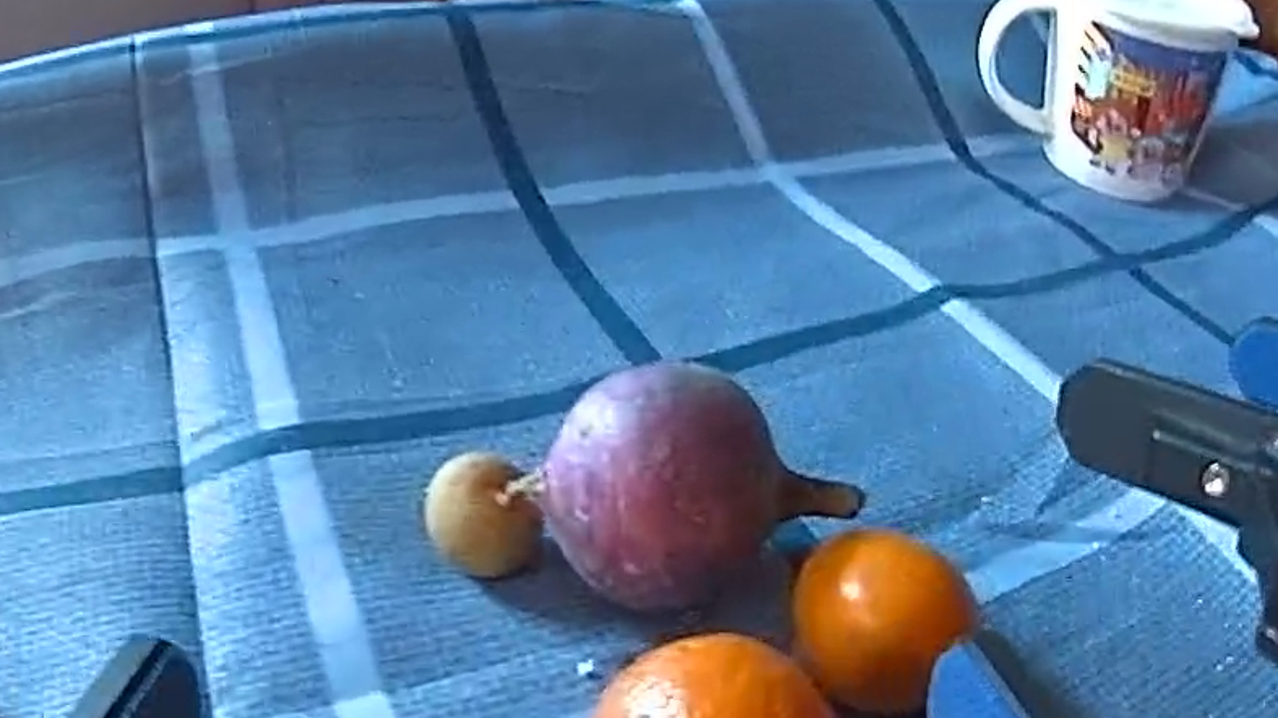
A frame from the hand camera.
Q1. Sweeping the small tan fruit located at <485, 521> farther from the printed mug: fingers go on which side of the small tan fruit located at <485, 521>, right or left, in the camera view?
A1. right

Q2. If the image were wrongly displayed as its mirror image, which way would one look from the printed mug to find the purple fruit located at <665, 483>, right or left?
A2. right

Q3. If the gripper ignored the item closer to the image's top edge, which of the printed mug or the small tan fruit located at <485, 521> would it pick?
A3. the small tan fruit

